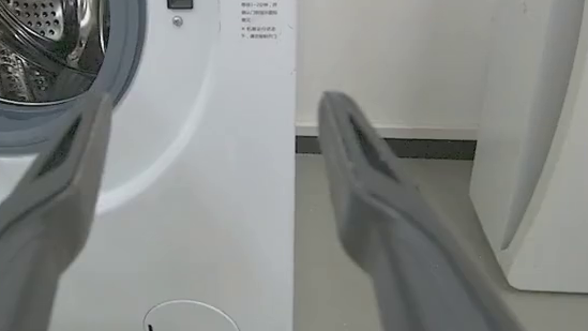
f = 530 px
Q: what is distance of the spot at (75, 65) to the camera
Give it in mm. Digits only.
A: 862
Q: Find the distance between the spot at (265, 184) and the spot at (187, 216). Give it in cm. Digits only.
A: 8.8
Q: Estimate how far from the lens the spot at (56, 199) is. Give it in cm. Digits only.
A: 8.1
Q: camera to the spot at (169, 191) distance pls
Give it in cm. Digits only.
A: 50.9
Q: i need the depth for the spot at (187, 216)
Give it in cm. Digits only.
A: 52.8
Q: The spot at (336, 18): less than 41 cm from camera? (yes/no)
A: No.
